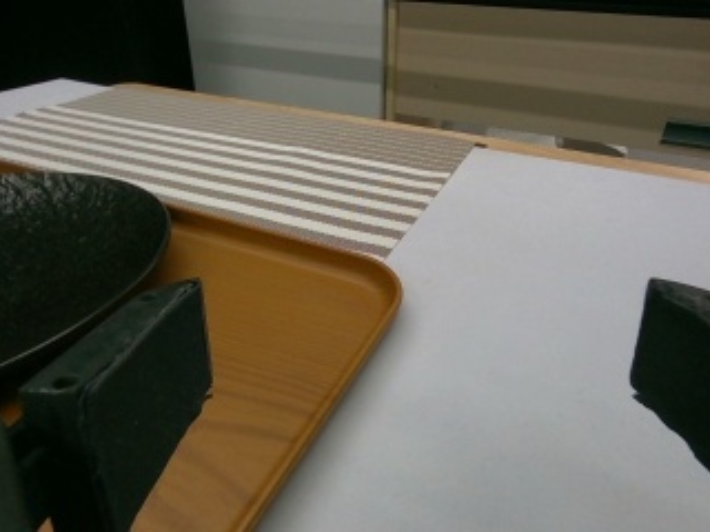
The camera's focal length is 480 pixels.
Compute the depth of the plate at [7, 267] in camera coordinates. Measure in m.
0.263
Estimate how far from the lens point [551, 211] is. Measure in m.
0.328
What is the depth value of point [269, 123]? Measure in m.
0.491
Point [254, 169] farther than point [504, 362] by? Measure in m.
0.178
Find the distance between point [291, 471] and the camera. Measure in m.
0.156
